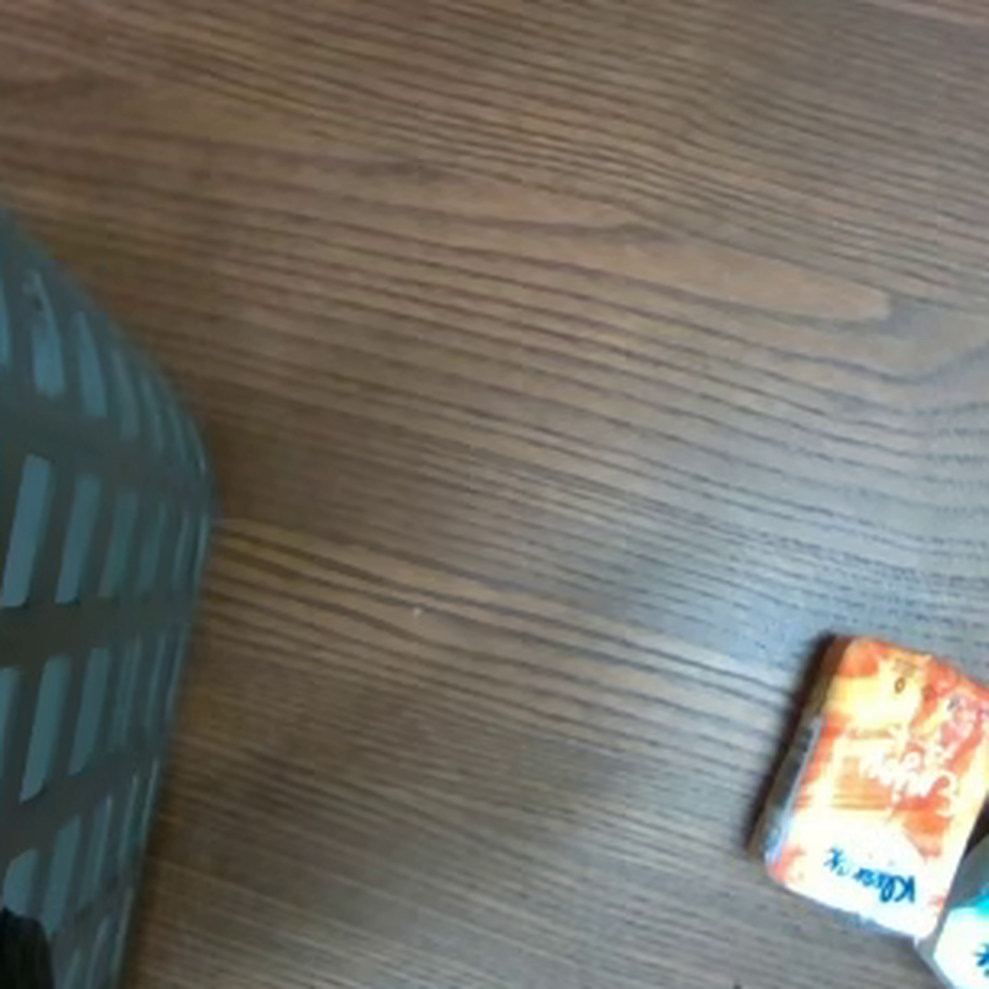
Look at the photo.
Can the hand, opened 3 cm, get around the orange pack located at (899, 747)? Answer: no
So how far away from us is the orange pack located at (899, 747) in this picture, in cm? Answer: 30.3 cm
